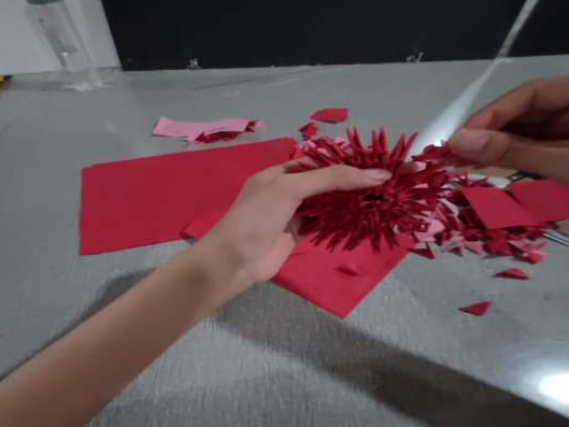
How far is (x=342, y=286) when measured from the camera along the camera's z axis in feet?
1.068

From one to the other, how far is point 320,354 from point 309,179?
0.196 meters

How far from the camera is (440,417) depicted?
232 mm

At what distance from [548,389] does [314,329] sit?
18.2 centimetres

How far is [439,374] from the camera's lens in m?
0.260

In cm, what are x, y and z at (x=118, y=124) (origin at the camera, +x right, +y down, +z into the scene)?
(-27.8, -19.4, 58.0)

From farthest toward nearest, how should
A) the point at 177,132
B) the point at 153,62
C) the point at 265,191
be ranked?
the point at 153,62 → the point at 177,132 → the point at 265,191

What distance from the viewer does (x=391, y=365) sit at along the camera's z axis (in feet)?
0.862

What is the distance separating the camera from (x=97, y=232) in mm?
371

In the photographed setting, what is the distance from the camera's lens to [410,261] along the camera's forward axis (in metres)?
0.359

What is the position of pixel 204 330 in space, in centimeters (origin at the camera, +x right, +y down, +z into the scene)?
(-7.1, 13.9, 27.6)

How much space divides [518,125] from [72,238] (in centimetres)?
41.0

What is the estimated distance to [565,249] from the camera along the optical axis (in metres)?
0.385

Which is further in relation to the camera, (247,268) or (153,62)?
(153,62)

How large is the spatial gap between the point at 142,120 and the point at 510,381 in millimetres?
653

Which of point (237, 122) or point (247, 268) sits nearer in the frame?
point (247, 268)

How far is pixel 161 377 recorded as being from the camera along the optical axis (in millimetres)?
237

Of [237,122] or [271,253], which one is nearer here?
[271,253]

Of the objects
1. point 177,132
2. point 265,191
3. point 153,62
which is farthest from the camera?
point 153,62

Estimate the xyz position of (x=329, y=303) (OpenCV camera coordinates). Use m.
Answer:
(0.042, 0.112, 0.308)

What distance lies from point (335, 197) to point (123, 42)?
77.7 centimetres

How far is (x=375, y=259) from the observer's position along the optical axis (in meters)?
0.351

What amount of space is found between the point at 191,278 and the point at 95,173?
39.1 centimetres
